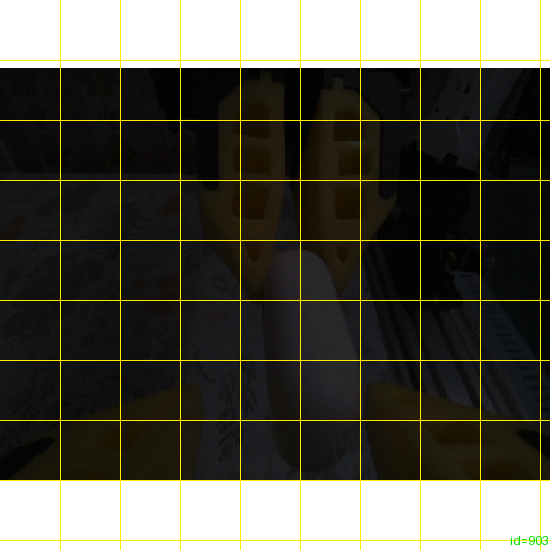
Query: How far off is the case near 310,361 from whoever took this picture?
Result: Depth: 0.072 m.
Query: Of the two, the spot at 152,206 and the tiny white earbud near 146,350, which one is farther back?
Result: I think the spot at 152,206.
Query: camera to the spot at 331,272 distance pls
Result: The depth is 0.104 m.
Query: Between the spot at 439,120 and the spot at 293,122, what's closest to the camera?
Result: The spot at 293,122 is in front.
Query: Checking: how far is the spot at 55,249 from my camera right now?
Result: Somewhere near 0.481 m.
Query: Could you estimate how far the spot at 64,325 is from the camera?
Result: Estimated at 0.378 m.
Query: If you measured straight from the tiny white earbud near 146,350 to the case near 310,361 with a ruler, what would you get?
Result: I get 0.314 m.
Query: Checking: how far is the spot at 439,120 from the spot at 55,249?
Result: About 0.524 m.
